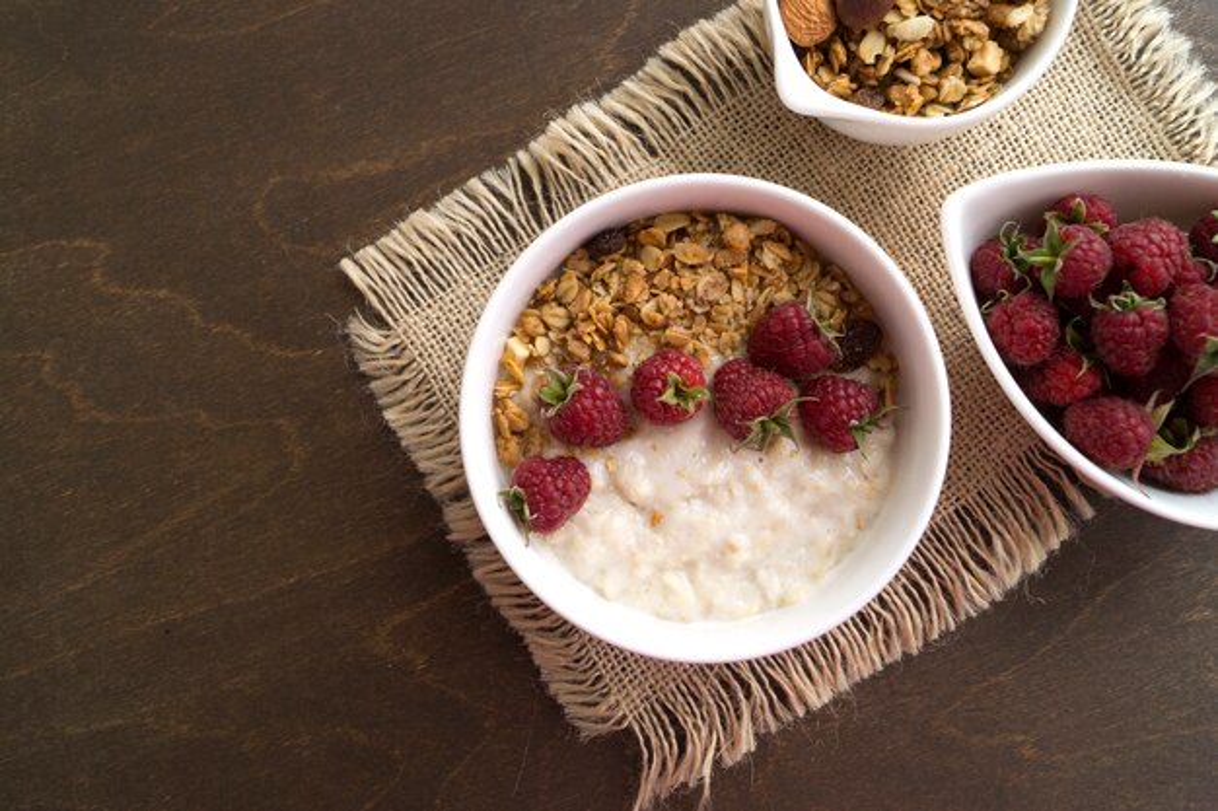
Prompt: Depth to the spot at pixel column 617, row 382, please. (in mm) Answer in a sentence.
Response: Along the camera's viewing axis, the spot at pixel column 617, row 382 is 391 mm out.

Prompt: How far do you reckon the raspberry at column 1071, row 261 is from the bowl rim at column 491, row 469? (in mm) Answer in a sentence.
Response: The segment joining the raspberry at column 1071, row 261 and the bowl rim at column 491, row 469 has a length of 163 mm.

Prompt: From where the camera is, is the spot at pixel column 214, row 26 the more distant one compared to the fresh red raspberry at column 1110, row 430? True or false?
Response: true

Prompt: What's the z-distance of the bowl rim at column 491, row 469 from the camera? (in mm) Answer in a sentence.
Response: Along the camera's viewing axis, the bowl rim at column 491, row 469 is 386 mm out.

Prompt: How far does the raspberry at column 1071, row 261 lie from the point of view of this shot? (in mm) Answer in a sentence.
Response: The distance between the lens and the raspberry at column 1071, row 261 is 362 mm.

